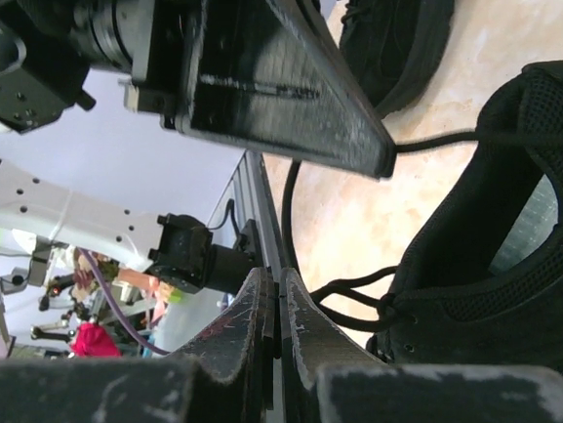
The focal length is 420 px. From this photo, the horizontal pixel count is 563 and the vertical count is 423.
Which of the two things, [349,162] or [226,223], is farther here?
[226,223]

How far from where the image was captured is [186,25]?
16.9cm

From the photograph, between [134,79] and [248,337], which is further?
[134,79]

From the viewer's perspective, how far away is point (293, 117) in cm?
15.9

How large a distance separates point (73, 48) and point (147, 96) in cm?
11.3

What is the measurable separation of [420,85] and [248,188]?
1.415 feet

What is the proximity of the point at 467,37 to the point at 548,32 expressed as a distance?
0.259ft

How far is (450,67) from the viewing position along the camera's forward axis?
35.4 centimetres

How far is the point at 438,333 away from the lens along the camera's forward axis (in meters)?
0.16

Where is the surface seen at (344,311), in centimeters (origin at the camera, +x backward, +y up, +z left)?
(-38.4, -9.1, -5.8)

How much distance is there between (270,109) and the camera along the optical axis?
16.5 centimetres

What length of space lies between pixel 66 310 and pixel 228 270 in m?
3.31

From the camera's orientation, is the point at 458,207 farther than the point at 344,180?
No

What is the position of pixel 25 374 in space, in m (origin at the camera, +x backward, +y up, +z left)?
(-0.032, -0.013, 0.020)

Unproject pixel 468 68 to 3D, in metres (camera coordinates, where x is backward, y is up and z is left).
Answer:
(-0.334, 0.114, -0.150)

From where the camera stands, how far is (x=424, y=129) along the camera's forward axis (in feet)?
1.19

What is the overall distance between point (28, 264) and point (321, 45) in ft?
3.33

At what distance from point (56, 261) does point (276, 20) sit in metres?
0.99

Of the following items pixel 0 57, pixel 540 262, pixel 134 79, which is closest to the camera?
pixel 540 262

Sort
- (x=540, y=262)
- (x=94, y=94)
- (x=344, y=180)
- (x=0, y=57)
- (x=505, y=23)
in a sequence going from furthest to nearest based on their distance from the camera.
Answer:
(x=94, y=94), (x=344, y=180), (x=505, y=23), (x=0, y=57), (x=540, y=262)

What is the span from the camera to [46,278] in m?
1.08

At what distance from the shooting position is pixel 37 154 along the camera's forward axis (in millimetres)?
776

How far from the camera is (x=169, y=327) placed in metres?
0.97
